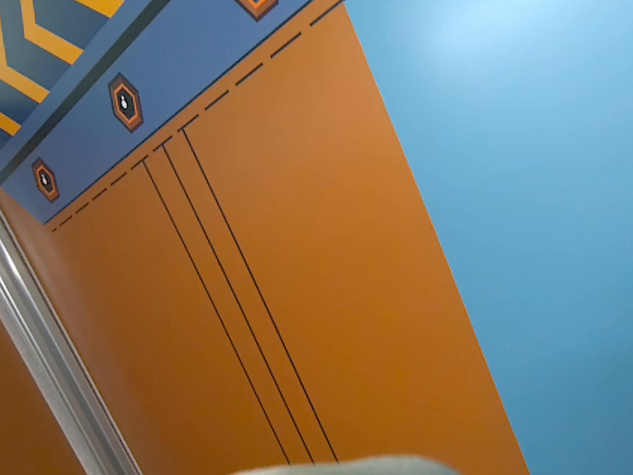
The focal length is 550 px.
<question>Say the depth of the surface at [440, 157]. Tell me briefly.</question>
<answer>0.354 m or so.</answer>
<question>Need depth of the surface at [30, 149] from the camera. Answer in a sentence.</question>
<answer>The camera is 0.708 m from the surface at [30, 149].</answer>
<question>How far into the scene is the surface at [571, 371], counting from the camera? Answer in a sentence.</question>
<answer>That's 0.328 m.</answer>
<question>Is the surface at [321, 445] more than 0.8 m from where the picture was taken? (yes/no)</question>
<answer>No</answer>
